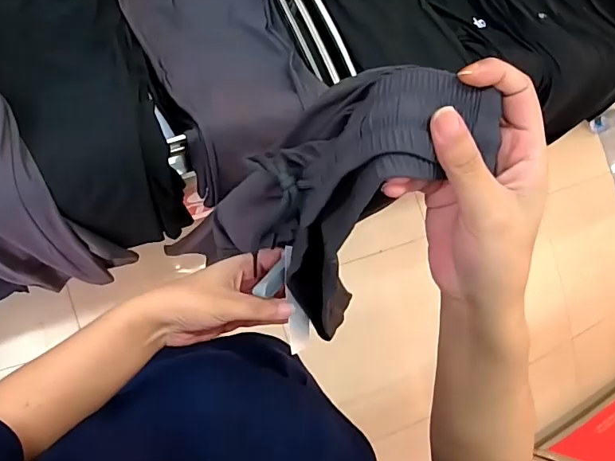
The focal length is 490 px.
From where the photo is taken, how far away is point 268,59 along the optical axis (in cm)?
77.6

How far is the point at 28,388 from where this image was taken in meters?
0.348

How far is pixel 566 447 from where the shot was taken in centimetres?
143.5

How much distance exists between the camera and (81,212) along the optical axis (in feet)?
2.062

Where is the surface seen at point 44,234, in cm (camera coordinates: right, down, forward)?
(-36.5, 0.0, 61.8)

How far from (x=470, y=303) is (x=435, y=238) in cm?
4.3

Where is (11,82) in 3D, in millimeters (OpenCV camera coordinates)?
(-448, -248, 645)

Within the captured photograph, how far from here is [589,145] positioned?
194.7cm

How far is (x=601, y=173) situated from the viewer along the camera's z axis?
196.3cm

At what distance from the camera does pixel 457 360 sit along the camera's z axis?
1.023 ft

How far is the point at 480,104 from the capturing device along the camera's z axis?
0.241 m

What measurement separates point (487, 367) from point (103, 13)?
2.516 ft

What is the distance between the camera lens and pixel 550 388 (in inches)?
69.08

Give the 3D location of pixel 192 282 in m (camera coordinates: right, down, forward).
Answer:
(-0.095, 0.043, 0.399)
